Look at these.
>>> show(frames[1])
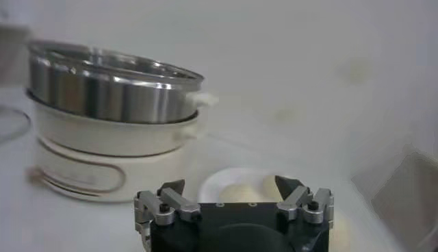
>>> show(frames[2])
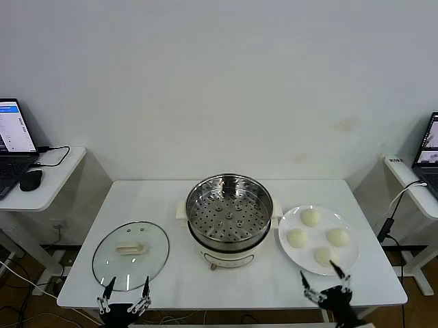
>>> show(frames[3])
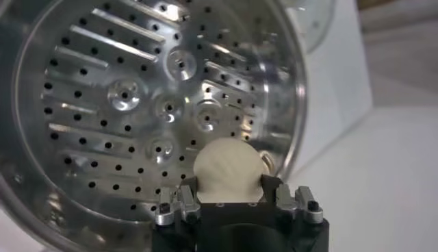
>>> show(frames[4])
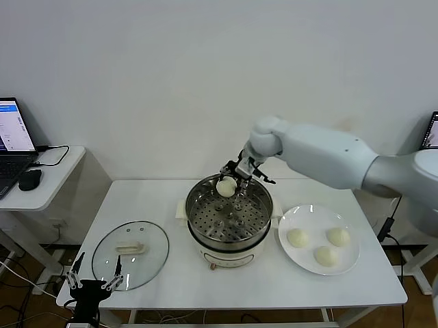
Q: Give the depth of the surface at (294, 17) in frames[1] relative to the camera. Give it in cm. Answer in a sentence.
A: The camera is 63.0cm from the surface at (294, 17) in frames[1].
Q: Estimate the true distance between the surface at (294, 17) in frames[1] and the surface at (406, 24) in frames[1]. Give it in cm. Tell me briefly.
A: Around 27.4cm, point to point.
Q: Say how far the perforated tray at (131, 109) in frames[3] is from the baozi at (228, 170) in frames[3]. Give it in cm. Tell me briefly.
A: approx 12.5cm
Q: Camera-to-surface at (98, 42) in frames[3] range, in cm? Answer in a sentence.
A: Its depth is about 22.4cm.
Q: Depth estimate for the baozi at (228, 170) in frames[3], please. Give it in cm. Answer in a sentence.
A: That's 22.8cm.
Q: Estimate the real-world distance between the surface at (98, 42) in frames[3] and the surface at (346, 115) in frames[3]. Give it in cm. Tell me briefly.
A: Around 64.7cm, point to point.
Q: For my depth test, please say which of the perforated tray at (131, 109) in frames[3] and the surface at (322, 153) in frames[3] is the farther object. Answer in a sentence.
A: The surface at (322, 153) in frames[3] sits farther back.
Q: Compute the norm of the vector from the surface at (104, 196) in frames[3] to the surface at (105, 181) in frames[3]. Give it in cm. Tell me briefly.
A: Looks like 1.7cm.
